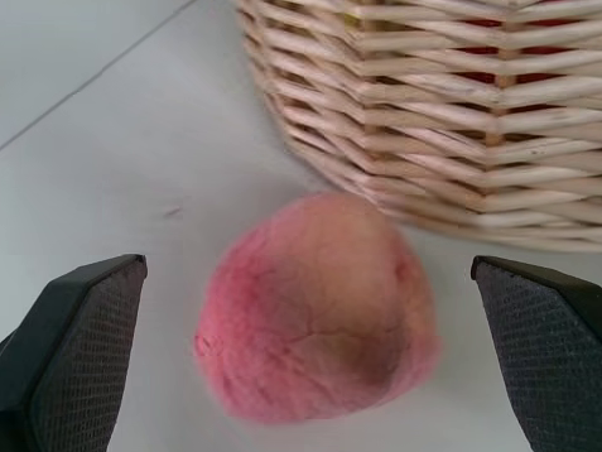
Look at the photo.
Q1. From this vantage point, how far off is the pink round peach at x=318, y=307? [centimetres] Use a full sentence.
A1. From the viewpoint of this photo, the pink round peach at x=318, y=307 is 11.5 cm away.

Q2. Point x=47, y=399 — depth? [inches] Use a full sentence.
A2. Point x=47, y=399 sits 2.3 in from the camera.

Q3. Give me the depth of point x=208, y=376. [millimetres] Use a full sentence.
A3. The estimated depth of point x=208, y=376 from the camera is 122 mm.

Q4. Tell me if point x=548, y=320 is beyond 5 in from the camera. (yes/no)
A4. No

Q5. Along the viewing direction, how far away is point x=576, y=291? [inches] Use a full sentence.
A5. Along the camera's viewing axis, point x=576, y=291 is 3.1 in out.

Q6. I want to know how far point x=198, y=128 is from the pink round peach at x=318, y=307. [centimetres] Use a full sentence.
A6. A straight line from point x=198, y=128 to the pink round peach at x=318, y=307 would be 12.2 cm long.

